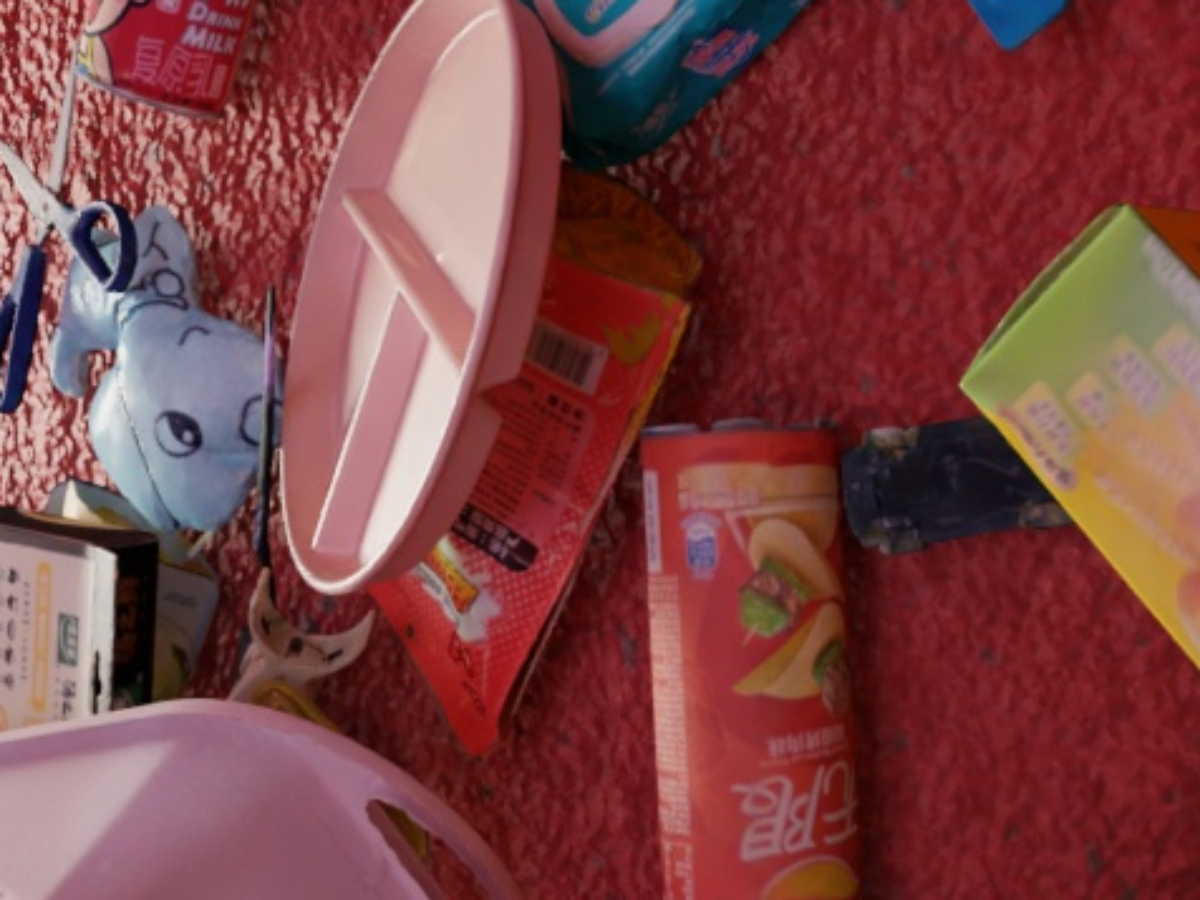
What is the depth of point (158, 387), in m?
0.962
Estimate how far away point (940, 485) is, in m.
0.736
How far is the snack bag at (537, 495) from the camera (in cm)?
86.5
